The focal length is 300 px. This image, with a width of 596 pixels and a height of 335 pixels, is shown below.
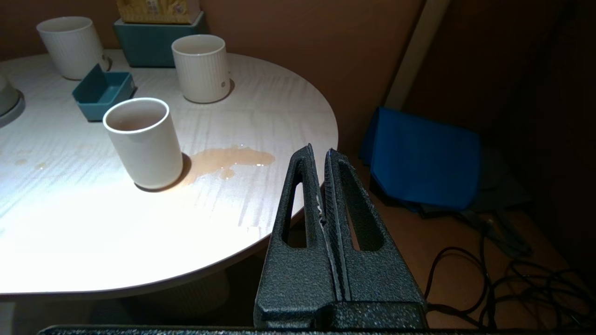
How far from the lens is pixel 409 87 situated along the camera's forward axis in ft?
2.684

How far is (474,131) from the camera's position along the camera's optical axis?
841 millimetres

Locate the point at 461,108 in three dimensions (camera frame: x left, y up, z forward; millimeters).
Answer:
(-439, 164, 799)

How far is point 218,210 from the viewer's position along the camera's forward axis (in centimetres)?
37.2

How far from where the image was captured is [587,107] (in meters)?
0.594

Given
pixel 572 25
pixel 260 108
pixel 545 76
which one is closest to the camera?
pixel 260 108

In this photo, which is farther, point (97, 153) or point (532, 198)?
point (532, 198)

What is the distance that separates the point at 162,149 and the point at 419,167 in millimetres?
609

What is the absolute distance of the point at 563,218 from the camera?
660mm

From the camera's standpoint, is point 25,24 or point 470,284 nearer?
point 470,284

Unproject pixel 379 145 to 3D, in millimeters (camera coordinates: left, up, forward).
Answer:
(-202, 59, 750)

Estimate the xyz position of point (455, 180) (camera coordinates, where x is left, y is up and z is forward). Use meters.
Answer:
(-0.391, -0.029, 0.740)

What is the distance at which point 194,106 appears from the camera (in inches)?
21.57

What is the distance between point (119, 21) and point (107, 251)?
50.2 cm

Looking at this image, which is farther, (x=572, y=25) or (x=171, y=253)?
(x=572, y=25)

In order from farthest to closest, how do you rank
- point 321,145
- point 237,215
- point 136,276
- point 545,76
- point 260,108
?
point 545,76 → point 260,108 → point 321,145 → point 237,215 → point 136,276

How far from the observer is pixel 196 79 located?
1.711 ft

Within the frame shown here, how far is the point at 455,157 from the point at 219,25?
2.202 ft

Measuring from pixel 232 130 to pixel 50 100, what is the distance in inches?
14.06

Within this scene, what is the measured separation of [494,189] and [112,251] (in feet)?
2.721

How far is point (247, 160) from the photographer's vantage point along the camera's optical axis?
44.1cm

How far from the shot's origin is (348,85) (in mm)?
834

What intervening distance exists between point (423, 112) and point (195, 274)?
736 millimetres
